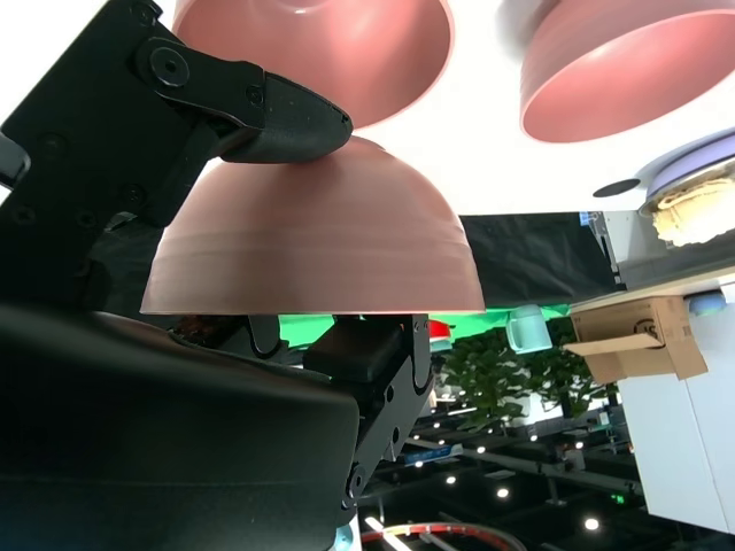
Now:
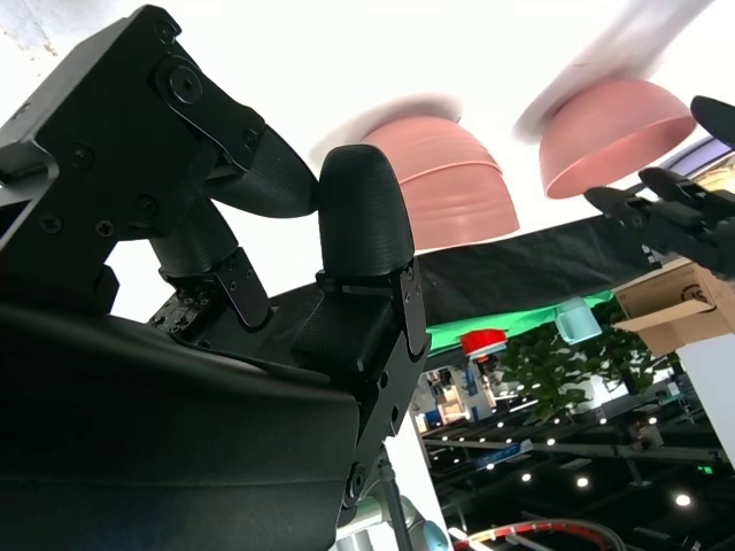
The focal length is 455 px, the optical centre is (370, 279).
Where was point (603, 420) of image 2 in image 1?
[534, 437]
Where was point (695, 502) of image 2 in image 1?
[602, 527]
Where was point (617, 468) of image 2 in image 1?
[537, 485]
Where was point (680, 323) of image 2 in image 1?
[627, 355]
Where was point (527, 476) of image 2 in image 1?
[452, 479]
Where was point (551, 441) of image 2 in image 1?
[481, 449]
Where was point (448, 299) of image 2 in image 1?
hidden
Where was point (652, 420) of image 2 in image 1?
[579, 445]
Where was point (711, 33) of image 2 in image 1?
out of view
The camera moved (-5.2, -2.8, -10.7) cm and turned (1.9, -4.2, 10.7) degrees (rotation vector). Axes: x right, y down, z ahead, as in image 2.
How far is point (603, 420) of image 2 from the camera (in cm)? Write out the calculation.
Same point in image 1: (534, 437)
Lens distortion: small
Corrected for the turn = (534, 437) rotated by (-1.9, 4.2, -10.7) degrees = (604, 421)
Shift in x = 604 - 603 = 1 px, too small to triangulate
Depth ~ 531.9 cm
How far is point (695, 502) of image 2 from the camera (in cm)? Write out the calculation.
Same point in image 1: (602, 527)
Lens distortion: small
Corrected for the turn = (602, 527) rotated by (-1.9, 4.2, -10.7) degrees = (697, 505)
Shift in y = 505 - 502 = 3 px, too small to triangulate
Depth ~ 380.2 cm
